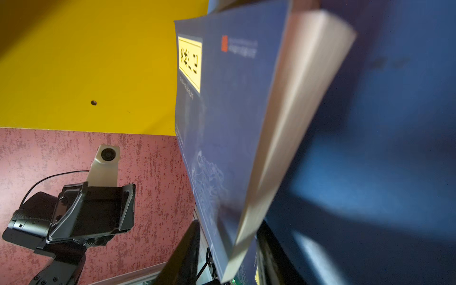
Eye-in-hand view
Given that the yellow label near [190, 48] won't move, must the book near [262, 54] go left or right to reach it?
a: right b: left
b
Can you tell whether the book near [262, 54] is farther from the camera or closer to it than the yellow label near [190, 48]?
a: closer b: farther
a
